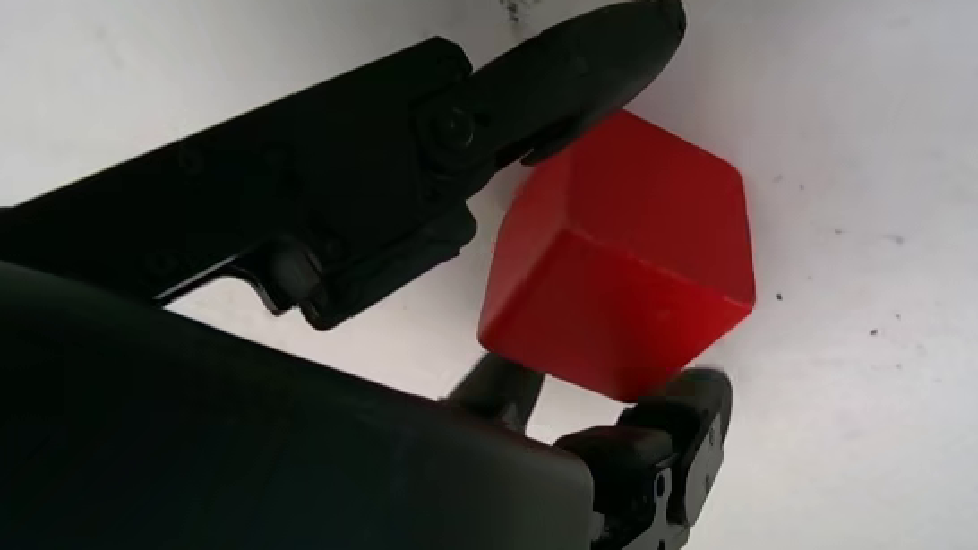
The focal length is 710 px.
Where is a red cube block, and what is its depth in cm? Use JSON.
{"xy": [622, 273], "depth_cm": 14.1}
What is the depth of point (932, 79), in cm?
15.4
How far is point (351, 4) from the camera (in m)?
0.157
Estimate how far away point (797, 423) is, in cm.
26.3
